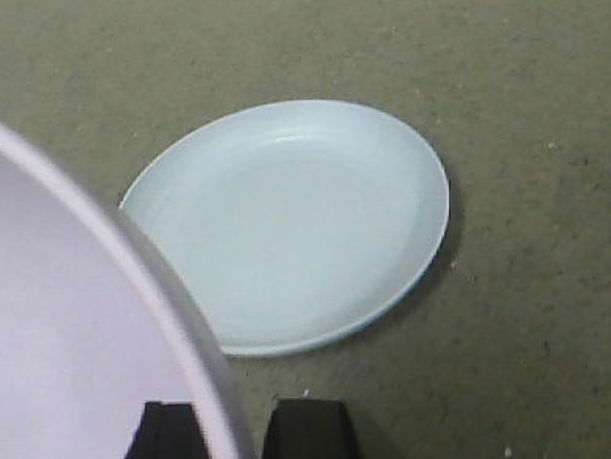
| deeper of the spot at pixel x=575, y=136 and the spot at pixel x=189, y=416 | The spot at pixel x=575, y=136. |
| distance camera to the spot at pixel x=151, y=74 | 705 millimeters. |
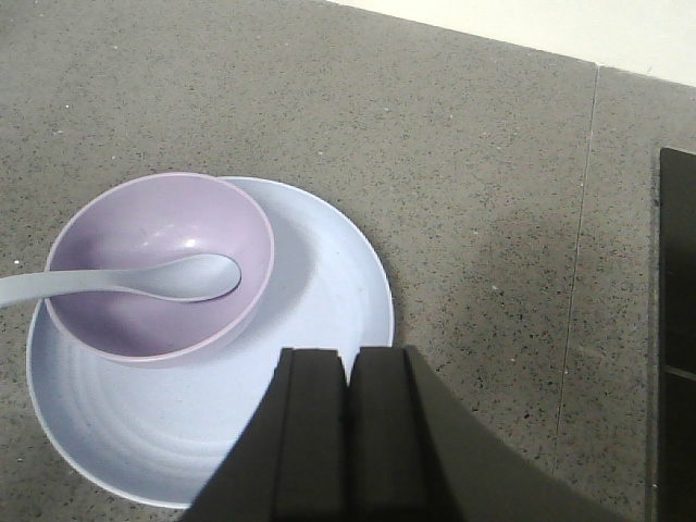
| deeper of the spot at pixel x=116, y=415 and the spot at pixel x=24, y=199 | The spot at pixel x=24, y=199. |
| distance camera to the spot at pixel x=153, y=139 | 463 millimeters. |
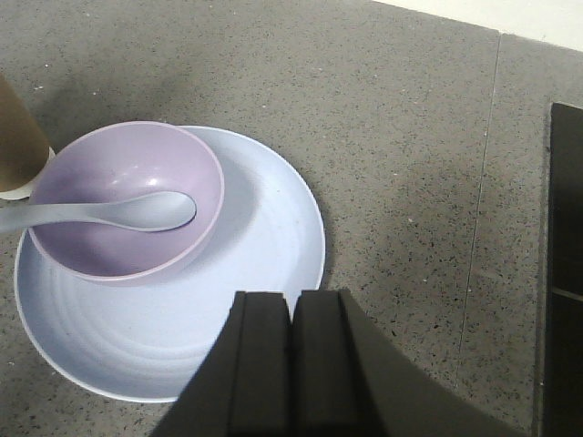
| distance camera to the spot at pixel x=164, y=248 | 353 millimeters. |
